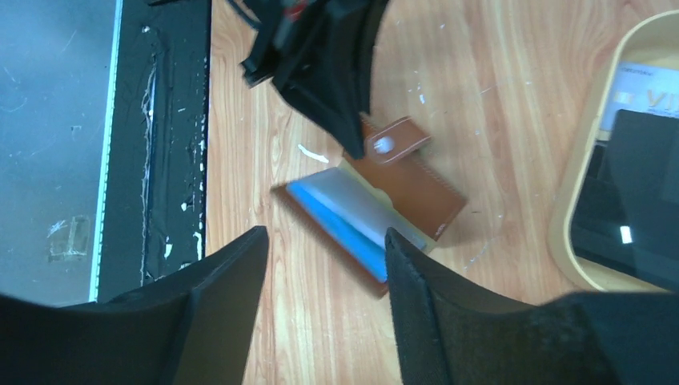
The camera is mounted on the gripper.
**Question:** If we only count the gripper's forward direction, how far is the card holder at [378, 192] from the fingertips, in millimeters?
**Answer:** Still 87 mm.

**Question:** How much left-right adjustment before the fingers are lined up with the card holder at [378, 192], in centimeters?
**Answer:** Maybe 3.7 cm right.

